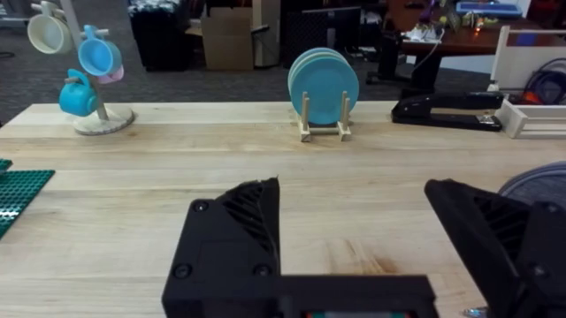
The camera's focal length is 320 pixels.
between the grey bag and the black stapler which is further from camera
The black stapler

The black stapler — how wide is it in reality? A rough figure will do.
About 6 cm

Can you measure the black stapler at (x=462, y=110) to the grey bag at (x=539, y=185)? A rough figure will do.
About 25 cm

